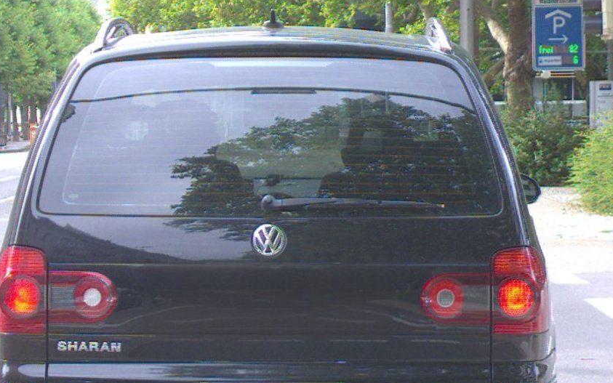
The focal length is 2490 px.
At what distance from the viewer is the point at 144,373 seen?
694cm

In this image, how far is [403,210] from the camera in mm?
7537

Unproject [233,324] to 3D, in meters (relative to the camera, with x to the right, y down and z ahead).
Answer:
(-0.20, 0.36, 6.87)

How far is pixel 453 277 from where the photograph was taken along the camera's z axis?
6.86 m

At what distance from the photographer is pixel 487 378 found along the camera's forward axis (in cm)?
688

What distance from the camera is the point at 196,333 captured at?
684 centimetres

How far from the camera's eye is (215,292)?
6.91 m

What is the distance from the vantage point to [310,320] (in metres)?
6.91

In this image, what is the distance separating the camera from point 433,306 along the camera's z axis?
22.5ft

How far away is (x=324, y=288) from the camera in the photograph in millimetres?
6765
